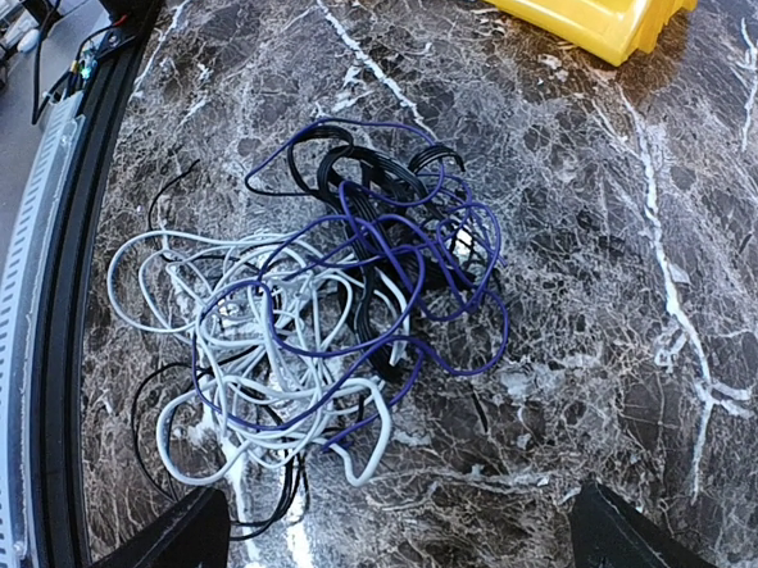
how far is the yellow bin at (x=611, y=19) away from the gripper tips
25.6 cm

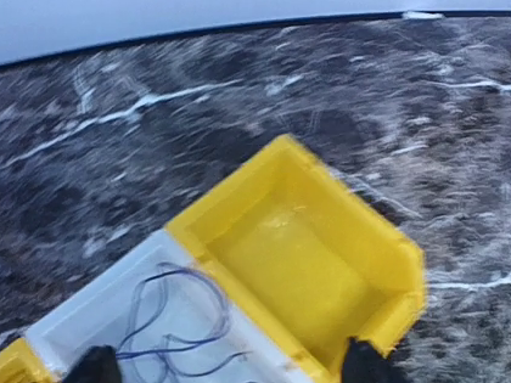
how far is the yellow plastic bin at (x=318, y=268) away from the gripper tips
26.7 cm

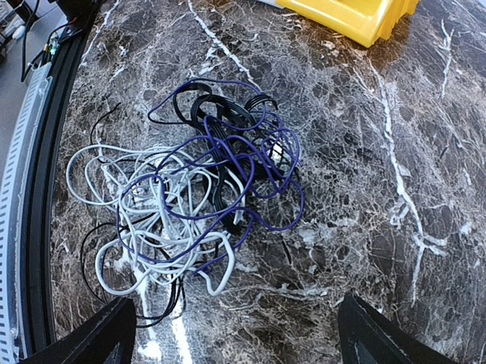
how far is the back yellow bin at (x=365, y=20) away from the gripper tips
25.6 cm

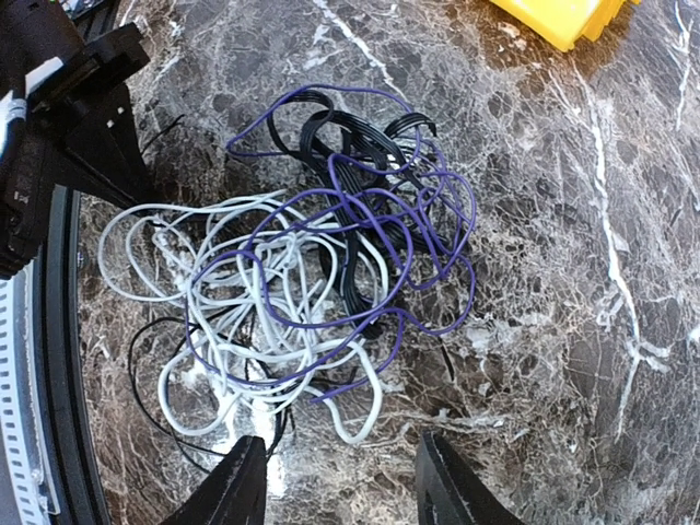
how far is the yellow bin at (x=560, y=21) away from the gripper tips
23.4 cm

